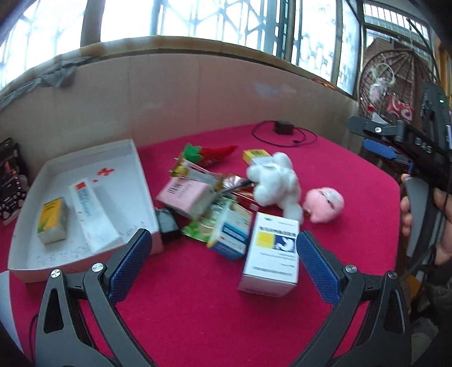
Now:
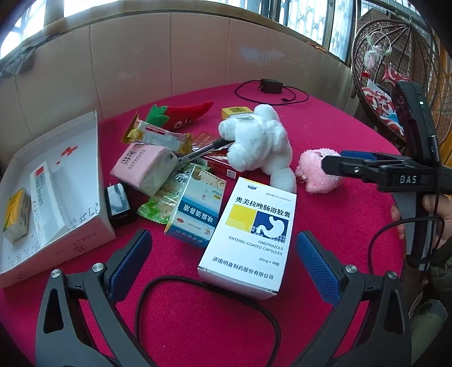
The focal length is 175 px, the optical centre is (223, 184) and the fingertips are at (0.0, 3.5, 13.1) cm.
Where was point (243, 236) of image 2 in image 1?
[268, 251]
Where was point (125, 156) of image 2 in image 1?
[170, 186]
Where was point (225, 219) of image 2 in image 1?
[254, 241]
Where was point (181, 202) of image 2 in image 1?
[222, 225]
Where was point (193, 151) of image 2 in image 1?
[224, 187]
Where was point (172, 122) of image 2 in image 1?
[204, 160]
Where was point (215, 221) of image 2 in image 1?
[247, 241]
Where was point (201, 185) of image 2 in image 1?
[235, 214]
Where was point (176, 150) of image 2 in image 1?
[213, 186]
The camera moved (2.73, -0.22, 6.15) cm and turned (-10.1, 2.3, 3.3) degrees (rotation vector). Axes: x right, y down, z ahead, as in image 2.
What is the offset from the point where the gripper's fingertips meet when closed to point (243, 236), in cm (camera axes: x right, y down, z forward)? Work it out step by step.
Same point in image 1: (268, 251)
Lens distortion: too large to triangulate
Depth by eye ≈ 10.7 cm
Right of the camera = (x - centre x) × depth / focal length = (243 - 223) × 10.7 / 175 = 1.2 cm
Down from the camera = (y - centre y) × depth / focal length = (236 - 184) × 10.7 / 175 = 3.2 cm
Offset = (right, down, depth) - fingertips = (1.2, 3.2, 10.7) - (0.0, 3.5, 13.1) = (1.2, -0.3, -2.4) cm
Between the fingers? yes
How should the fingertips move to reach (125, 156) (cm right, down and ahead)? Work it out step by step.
Same point in image 1: (170, 186)
Lens distortion: too large to triangulate
Depth by eye ≈ 18.1 cm
Right of the camera ≈ -11.7 cm
Down from the camera ≈ -3.4 cm
Offset = (right, down, depth) - fingertips = (-11.7, -3.4, 18.1) - (0.0, 3.5, 13.1) = (-11.7, -6.9, 5.0) cm
Between the fingers? no
